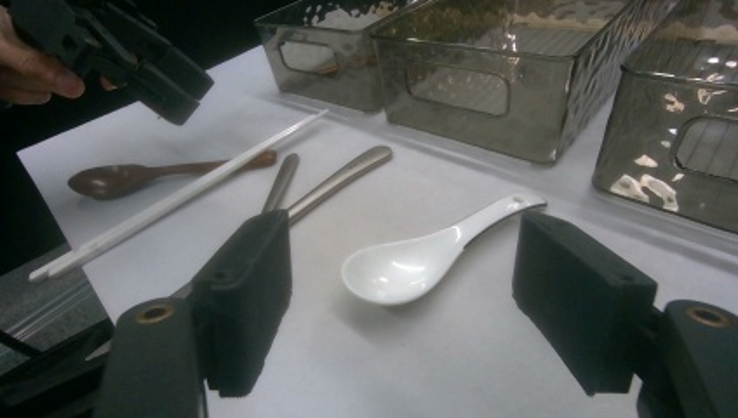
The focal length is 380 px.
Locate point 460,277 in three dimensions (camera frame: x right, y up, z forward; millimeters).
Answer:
(50, -37, 205)

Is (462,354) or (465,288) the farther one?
(465,288)

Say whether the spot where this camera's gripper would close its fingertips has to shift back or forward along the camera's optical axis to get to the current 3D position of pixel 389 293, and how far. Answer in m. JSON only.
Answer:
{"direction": "forward", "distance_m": 0.073}

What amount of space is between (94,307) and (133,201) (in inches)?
42.03

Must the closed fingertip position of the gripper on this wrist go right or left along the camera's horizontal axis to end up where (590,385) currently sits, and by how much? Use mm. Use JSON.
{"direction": "right", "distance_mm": 35}

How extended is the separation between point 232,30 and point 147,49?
2.647 feet

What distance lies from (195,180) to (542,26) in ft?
1.365

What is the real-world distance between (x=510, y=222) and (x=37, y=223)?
4.879 ft

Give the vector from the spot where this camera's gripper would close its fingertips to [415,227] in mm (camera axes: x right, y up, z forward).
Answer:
(21, -5, 126)

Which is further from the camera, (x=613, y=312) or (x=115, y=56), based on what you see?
(x=115, y=56)

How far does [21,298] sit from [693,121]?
1.636m

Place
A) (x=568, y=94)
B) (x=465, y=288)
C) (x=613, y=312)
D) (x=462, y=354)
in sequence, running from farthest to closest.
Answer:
(x=568, y=94)
(x=465, y=288)
(x=462, y=354)
(x=613, y=312)

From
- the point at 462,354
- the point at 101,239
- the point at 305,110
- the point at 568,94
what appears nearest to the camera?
the point at 462,354

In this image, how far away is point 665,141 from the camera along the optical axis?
18.8 cm

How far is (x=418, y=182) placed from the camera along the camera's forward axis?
0.271 m

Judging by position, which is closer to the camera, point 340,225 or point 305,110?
point 340,225

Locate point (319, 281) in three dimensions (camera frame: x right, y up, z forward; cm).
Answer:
(-2.8, -4.2, 21.9)

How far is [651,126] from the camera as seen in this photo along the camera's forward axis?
0.188 m

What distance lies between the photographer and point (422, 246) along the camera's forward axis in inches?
8.24

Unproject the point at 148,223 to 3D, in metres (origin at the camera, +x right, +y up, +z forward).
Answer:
(-0.169, -0.011, 0.290)

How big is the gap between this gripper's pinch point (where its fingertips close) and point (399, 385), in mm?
91

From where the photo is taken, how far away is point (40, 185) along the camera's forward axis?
0.366 metres

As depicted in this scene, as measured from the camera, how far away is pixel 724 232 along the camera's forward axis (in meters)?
0.197

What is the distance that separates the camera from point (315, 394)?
6.73 inches

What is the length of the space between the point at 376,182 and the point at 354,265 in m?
0.097

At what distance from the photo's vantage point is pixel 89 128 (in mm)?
445

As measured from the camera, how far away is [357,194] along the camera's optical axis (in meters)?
0.273
